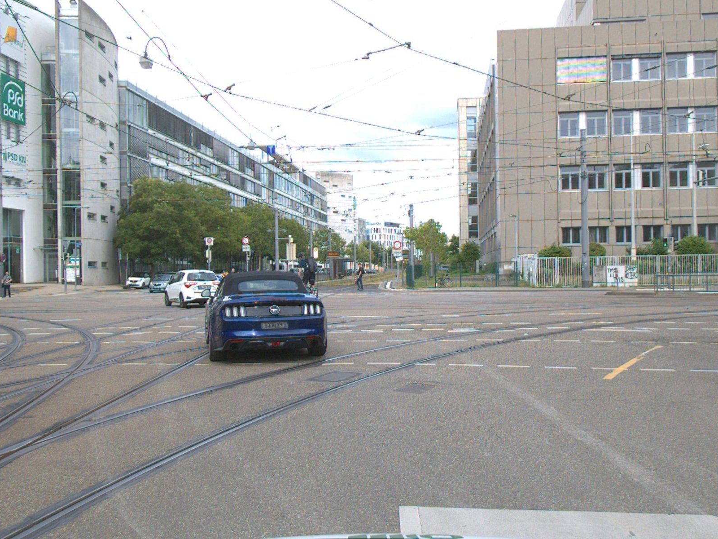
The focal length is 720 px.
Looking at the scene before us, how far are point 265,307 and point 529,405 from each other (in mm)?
4517

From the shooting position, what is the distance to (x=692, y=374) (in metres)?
9.83

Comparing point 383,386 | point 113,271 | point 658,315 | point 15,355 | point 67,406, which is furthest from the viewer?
point 113,271

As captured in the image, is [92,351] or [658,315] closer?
[92,351]

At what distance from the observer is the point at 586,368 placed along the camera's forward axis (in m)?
10.4

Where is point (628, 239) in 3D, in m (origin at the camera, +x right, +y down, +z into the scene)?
(24.12, -2.57, 64.65)

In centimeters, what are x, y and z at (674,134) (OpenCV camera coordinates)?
(2805, -1143, 6398)

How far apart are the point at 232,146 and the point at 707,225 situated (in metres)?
49.8

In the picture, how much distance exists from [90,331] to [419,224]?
41.5 meters

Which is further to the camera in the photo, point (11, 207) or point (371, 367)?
point (11, 207)

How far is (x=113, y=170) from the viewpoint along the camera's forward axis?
74.9 m

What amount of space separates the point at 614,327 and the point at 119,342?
34.3 ft

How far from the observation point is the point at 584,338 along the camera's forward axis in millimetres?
13793

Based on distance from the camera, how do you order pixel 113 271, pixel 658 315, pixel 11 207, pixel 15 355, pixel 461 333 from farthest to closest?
pixel 113 271, pixel 11 207, pixel 658 315, pixel 461 333, pixel 15 355

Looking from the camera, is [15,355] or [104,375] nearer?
[104,375]

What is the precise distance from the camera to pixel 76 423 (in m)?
6.98

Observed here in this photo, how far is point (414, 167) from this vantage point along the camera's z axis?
98.7 feet

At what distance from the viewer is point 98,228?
69.3 meters

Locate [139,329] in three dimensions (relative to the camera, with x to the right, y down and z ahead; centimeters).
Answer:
(-522, 137, 1733)

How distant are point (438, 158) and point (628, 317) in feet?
42.6

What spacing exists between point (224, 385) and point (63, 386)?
202cm

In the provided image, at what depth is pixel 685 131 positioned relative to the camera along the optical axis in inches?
2519

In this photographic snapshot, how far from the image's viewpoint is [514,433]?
6.62 metres
